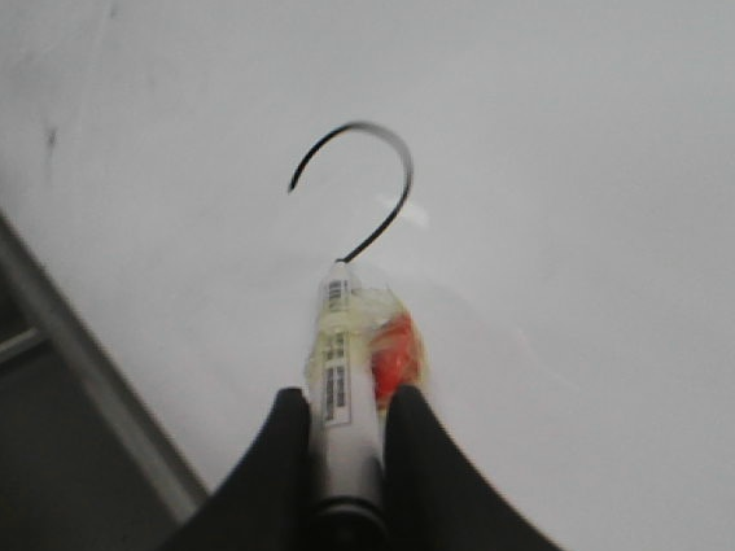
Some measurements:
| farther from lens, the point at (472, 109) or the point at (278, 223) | point at (278, 223) |
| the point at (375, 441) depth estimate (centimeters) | 11 |
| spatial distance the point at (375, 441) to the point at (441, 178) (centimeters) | 12 |
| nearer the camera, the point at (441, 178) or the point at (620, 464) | point at (620, 464) |
